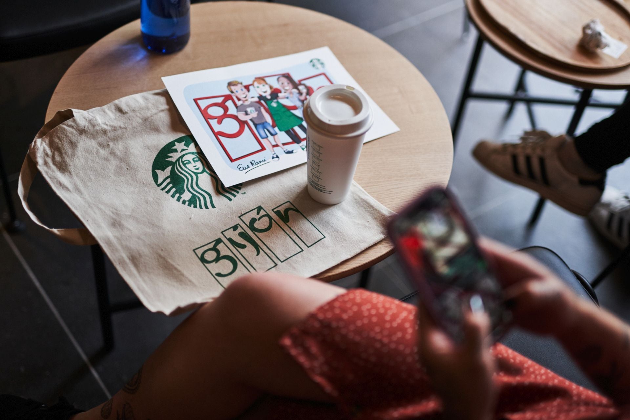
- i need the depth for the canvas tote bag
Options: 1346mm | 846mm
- 846mm
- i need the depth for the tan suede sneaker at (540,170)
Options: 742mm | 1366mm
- 1366mm
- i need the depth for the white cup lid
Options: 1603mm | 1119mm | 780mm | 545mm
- 780mm
